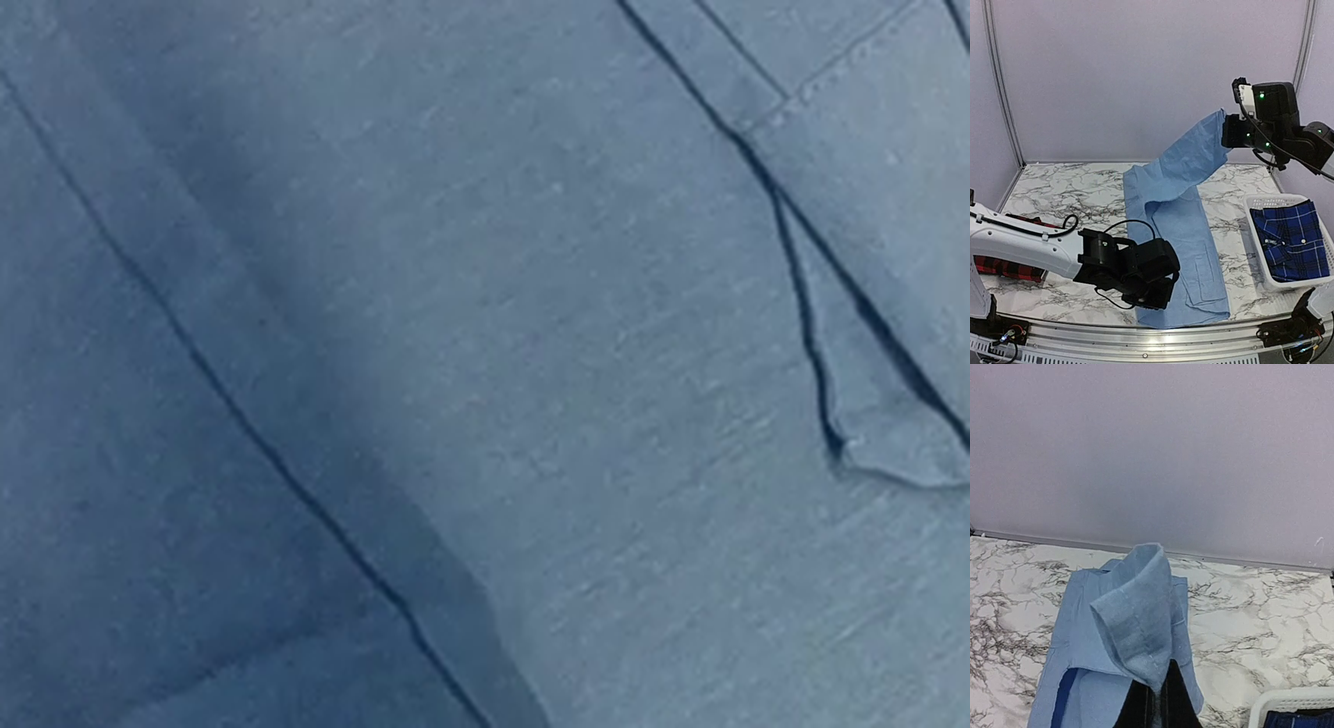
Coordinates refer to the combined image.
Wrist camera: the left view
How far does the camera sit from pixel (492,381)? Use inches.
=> 5.6 inches
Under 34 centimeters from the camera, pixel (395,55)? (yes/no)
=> Yes
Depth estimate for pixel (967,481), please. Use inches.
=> 6.1 inches
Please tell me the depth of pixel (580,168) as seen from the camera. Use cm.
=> 14.5 centimeters
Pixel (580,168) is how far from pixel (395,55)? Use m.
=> 0.026 meters
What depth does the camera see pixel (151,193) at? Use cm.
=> 12.4 centimeters
